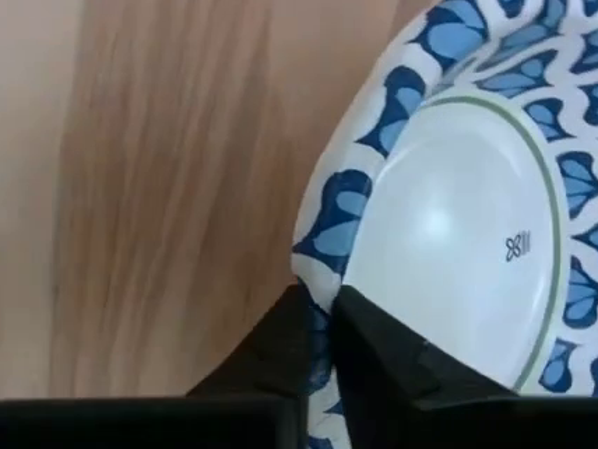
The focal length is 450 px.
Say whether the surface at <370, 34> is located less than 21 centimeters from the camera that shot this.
yes

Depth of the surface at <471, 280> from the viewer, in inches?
approximately 6.9 inches

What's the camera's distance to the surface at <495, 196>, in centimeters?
approximately 17.3 centimeters

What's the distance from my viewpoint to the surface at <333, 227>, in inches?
approximately 3.8 inches

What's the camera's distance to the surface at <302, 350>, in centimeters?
approximately 7.3 centimeters

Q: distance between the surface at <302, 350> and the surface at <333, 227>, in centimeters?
approximately 3.1 centimeters

